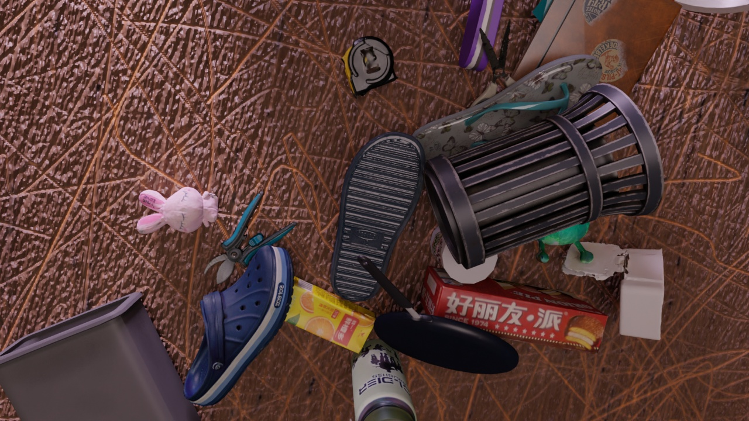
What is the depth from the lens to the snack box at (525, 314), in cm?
76.3
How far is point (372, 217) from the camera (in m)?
0.711
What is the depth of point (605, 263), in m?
0.721
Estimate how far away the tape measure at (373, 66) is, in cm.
73.4
